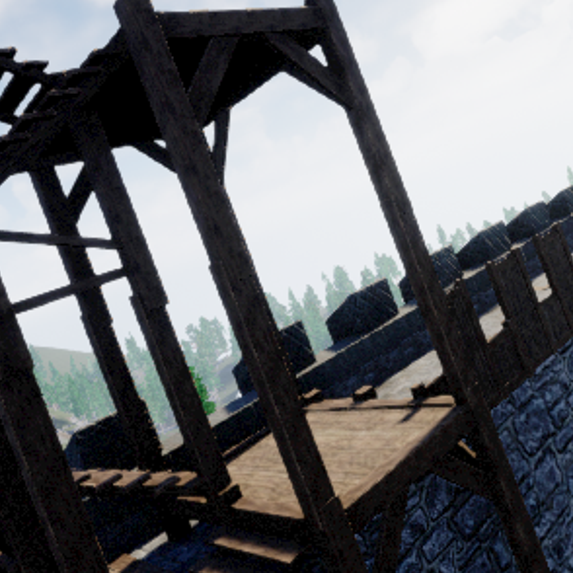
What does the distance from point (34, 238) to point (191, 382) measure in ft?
8.95

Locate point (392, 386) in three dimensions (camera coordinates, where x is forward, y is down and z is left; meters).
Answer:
(13.50, 2.09, -2.27)

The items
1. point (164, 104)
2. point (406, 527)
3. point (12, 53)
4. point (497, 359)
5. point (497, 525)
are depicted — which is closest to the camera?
point (164, 104)

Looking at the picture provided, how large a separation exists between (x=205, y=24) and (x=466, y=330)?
21.9ft

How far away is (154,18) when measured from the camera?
655 centimetres

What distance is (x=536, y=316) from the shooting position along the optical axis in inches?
479

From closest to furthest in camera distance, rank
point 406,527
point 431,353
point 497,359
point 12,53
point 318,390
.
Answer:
point 12,53
point 406,527
point 497,359
point 318,390
point 431,353

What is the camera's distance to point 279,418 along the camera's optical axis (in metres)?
6.65

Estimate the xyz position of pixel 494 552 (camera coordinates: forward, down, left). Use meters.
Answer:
(10.20, 4.18, -3.30)

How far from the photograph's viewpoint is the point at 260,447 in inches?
414

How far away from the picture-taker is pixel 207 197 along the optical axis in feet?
21.5

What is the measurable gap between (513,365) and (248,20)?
765 cm

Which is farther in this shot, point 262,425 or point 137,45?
point 262,425

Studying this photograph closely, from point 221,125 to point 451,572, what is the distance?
26.3 feet

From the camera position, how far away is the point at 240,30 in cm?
733

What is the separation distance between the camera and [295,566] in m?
7.02

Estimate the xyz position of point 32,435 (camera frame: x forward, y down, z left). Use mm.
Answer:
(5582, 1285, 2231)

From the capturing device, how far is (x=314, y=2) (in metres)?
8.27

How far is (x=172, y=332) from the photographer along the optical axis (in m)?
8.36

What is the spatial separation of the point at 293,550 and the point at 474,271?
12137 millimetres

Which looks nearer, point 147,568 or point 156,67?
point 156,67

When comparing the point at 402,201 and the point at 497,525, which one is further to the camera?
the point at 497,525

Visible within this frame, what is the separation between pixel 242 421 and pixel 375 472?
4658mm
